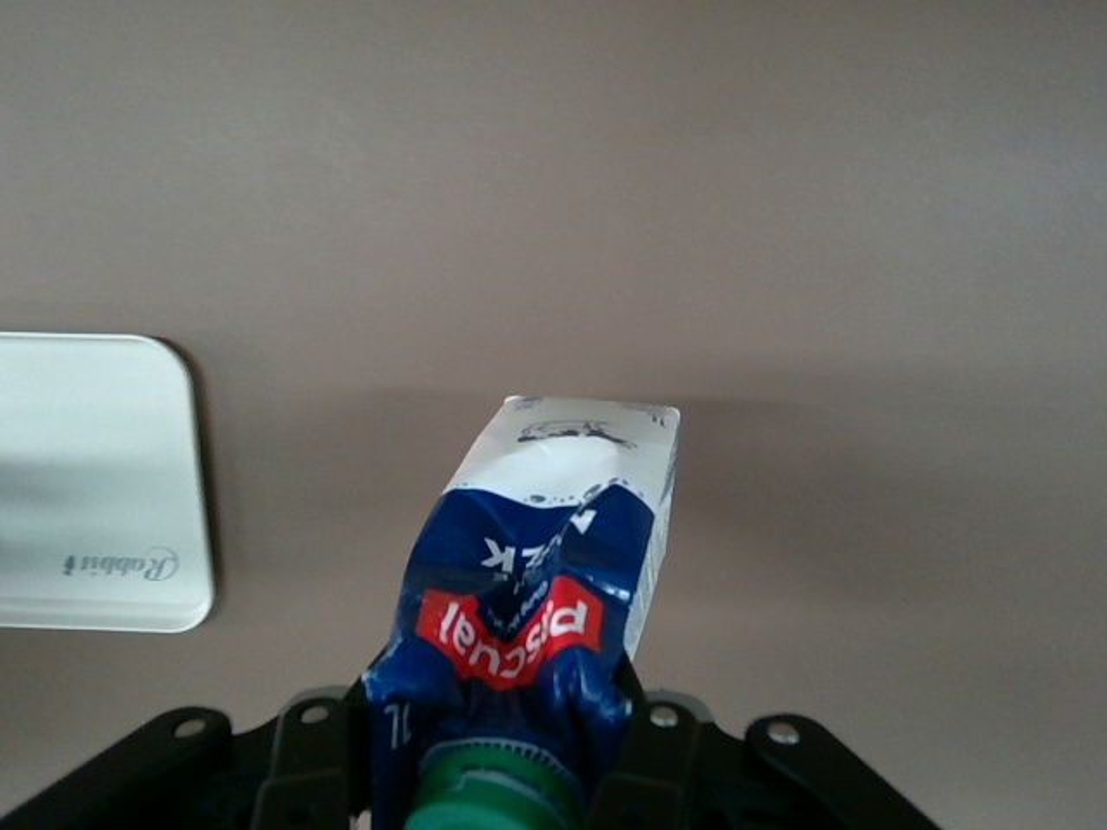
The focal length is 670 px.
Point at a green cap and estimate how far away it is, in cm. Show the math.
Pixel: (490, 785)
Opposite edges: (419, 785), (569, 785)
Size in the image = 569 - 419 = 150 px
True size: about 2.4 cm
Distance from the camera = focal length * true size / size in the image = 670 * 2.4 / 150 = 10.7 cm
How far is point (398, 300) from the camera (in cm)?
43.6
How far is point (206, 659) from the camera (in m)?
0.51
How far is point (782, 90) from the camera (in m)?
0.40
